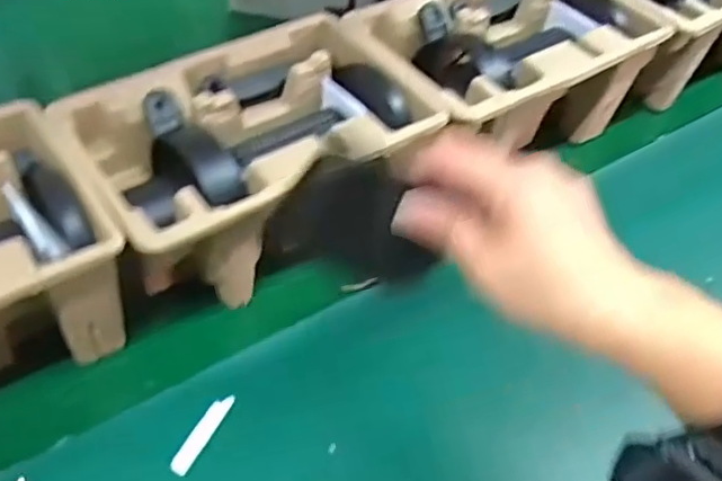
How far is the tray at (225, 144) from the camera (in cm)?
48.2
